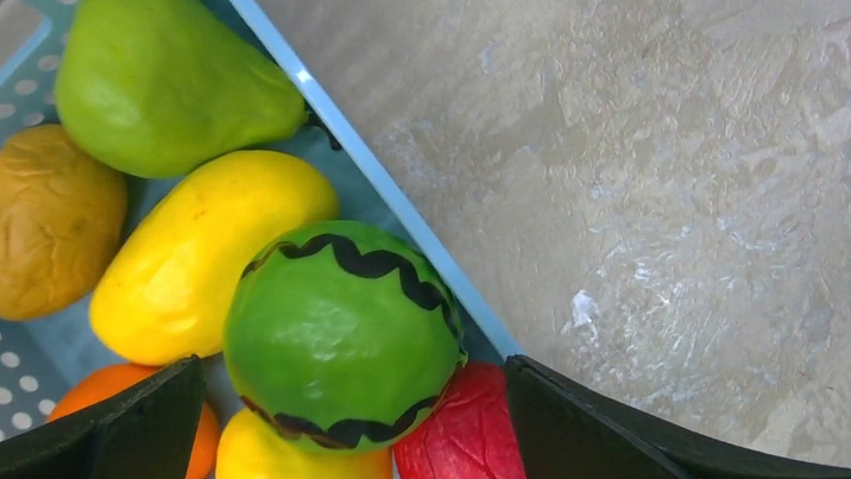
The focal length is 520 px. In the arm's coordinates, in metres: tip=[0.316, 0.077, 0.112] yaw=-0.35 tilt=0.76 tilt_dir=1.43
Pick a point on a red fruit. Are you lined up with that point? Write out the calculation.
Red fruit: pixel (460, 467)
Where the gripper would land if lowered vertically: (354, 380)
Error right in the image ~ 0.031 m
Error up in the image ~ -0.041 m
Image right, in the arm's axes = (cos(yaw), sin(yaw)) = (cos(-0.35), sin(-0.35)) = (0.939, -0.343)
Image up, in the arm's axes = (-sin(yaw), cos(yaw)) = (0.343, 0.939)
Move = error right * image right + error up * image up = 0.031 * (0.939, -0.343) + (-0.041) * (0.343, 0.939) = (0.015, -0.049) m
New position = tip + move = (0.316, 0.077) + (0.015, -0.049) = (0.331, 0.028) m
Distance to move = sqrt(0.015**2 + (-0.049)**2) = 0.051 m
Lined up (within 0.02 m)? 0.051 >= 0.02, so no
